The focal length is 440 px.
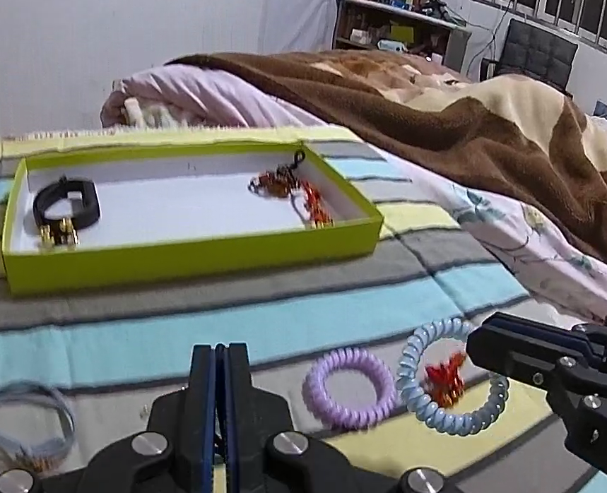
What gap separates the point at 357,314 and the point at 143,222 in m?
0.18

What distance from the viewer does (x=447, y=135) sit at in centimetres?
77.6

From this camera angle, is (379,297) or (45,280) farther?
(379,297)

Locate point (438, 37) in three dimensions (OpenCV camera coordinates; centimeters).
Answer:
(81.0, -115.7, 218.1)

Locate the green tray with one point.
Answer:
(189, 253)

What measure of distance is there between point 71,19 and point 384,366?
1380mm

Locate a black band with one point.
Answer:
[68, 204]

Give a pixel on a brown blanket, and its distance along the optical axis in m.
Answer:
(542, 155), 0.747 m

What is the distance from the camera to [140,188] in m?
0.37

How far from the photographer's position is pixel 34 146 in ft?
1.32

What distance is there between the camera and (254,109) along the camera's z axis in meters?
0.68

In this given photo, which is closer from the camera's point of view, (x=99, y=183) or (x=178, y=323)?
(x=178, y=323)

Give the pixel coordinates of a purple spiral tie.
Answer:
(351, 388)

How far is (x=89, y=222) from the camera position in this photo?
0.30m

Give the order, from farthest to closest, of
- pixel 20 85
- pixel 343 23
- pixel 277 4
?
pixel 343 23 → pixel 277 4 → pixel 20 85

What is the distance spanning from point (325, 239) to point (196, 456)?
0.834 ft

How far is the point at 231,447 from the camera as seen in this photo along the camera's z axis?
8.1 centimetres

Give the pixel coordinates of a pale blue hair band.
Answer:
(26, 423)

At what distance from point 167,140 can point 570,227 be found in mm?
670

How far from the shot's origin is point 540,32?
6.424 feet

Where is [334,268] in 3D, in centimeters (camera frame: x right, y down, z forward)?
(2.4, 1.7, 33.2)

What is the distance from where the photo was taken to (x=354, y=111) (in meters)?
0.78
